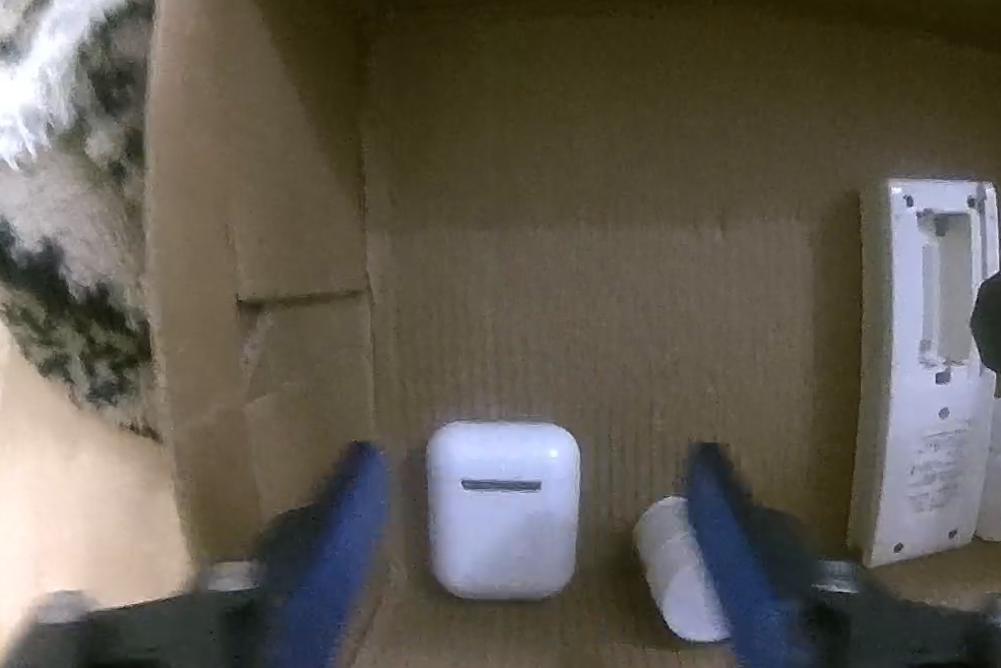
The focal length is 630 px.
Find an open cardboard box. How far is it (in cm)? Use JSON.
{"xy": [258, 228], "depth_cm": 11.2}
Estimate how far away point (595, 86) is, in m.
0.178
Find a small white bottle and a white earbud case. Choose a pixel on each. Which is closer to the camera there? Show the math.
Small white bottle: pixel (680, 579), depth ≈ 13.9 cm
White earbud case: pixel (504, 509), depth ≈ 16.4 cm
Depths: 13.9 < 16.4
Closer: small white bottle
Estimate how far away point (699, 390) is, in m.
0.180
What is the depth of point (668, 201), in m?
0.179
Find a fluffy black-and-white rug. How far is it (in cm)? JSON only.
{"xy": [55, 167], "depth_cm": 14.9}
